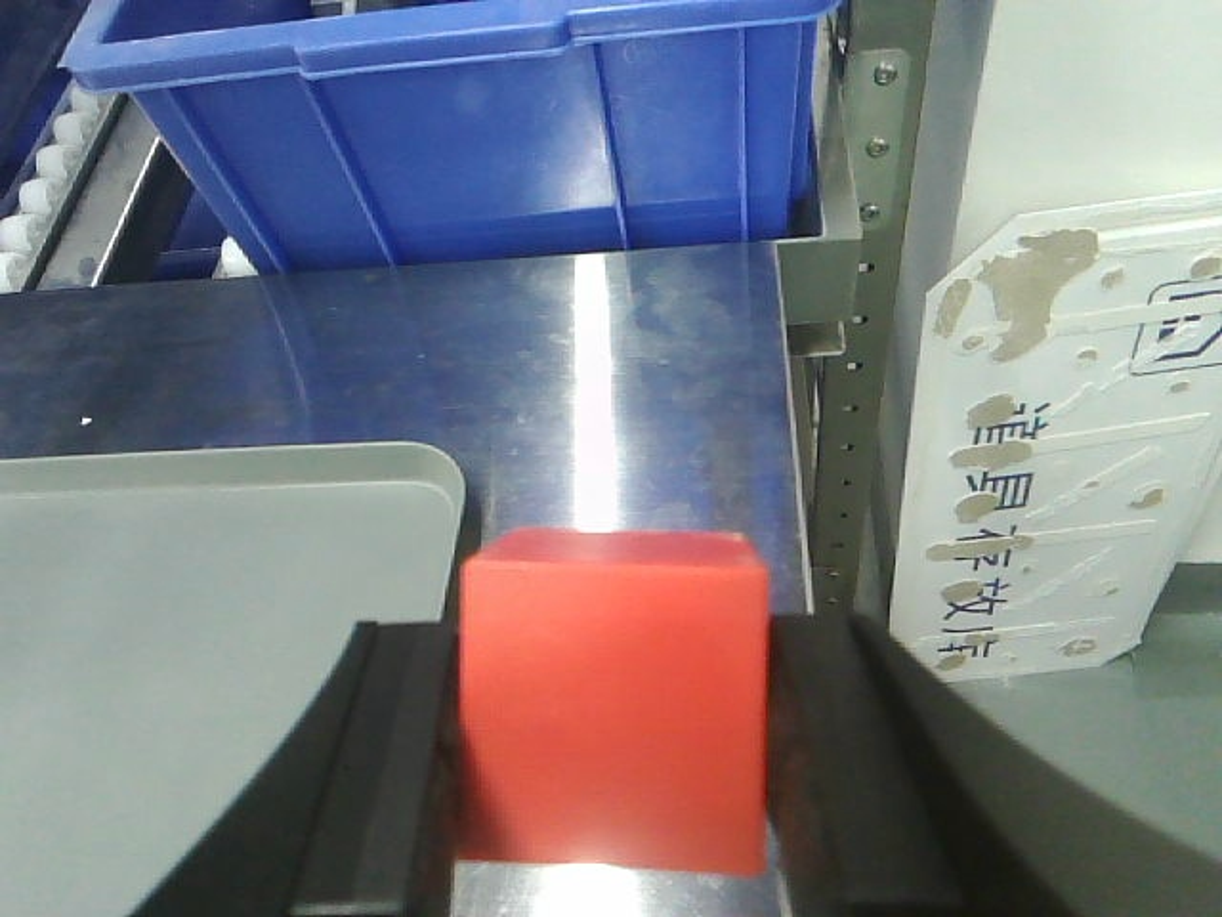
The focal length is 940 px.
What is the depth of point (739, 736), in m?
0.102
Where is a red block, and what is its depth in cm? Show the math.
Position in the image: (615, 690)
Endpoints: (460, 700), (763, 703)
Span in pixels = √((763 - 460)² + (703 - 700)²) = 303 px
Physical span ≈ 3.3 cm
Distance = focal length × physical span / span in pixels = 940 × 3.3 / 303 = 10.2 cm
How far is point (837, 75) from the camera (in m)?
0.590
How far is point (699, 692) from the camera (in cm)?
10.2
